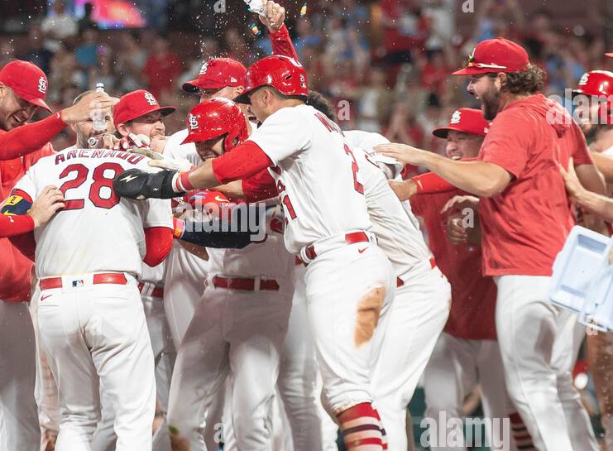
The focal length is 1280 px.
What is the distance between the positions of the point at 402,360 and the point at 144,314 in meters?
1.30

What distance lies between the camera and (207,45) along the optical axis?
25.4 feet

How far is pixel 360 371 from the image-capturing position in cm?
549

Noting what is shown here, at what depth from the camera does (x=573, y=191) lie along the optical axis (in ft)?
20.6

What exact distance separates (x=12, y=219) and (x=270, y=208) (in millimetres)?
1237

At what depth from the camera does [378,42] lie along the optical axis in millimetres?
9419

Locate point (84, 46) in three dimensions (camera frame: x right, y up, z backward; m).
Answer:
(-1.41, 1.14, -8.13)

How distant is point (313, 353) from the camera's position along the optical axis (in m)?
6.25

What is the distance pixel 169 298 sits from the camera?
6376 mm

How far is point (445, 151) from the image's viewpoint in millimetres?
7414

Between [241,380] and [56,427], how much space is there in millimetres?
1102

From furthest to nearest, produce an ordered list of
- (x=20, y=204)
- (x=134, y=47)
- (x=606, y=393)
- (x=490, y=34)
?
(x=490, y=34) > (x=134, y=47) > (x=606, y=393) > (x=20, y=204)

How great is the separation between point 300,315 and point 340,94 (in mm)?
3041

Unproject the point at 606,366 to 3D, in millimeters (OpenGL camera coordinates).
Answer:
(1515, -712, -6592)

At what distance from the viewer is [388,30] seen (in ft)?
30.6

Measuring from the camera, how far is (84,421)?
547 cm

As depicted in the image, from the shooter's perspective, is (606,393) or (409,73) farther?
(409,73)

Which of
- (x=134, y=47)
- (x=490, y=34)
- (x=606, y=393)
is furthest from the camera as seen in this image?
(x=490, y=34)

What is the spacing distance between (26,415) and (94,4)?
3.13 m

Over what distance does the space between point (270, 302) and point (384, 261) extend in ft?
1.87

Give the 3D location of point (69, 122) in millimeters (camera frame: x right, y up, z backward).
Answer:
(-1097, 479, -5895)
